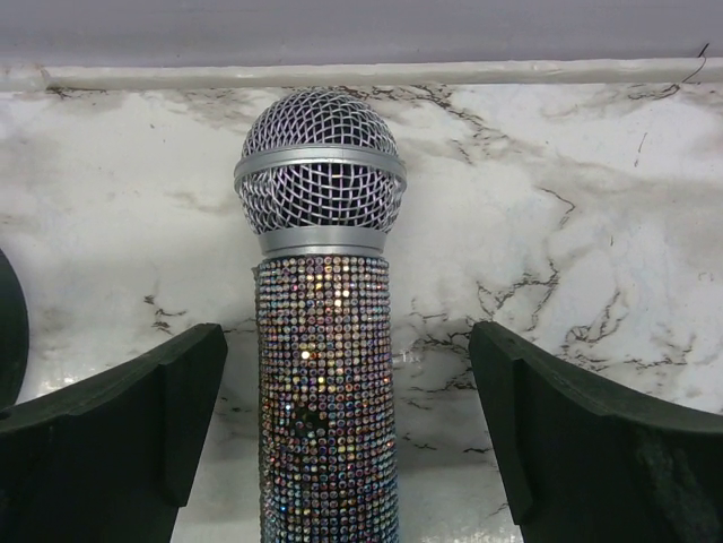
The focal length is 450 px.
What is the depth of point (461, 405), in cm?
15.6
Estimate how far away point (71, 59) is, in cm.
16.4
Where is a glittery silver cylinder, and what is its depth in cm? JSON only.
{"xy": [328, 449], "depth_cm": 11.1}
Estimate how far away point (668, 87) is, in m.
0.174
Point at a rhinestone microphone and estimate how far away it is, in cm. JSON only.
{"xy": [320, 174], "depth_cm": 11.4}
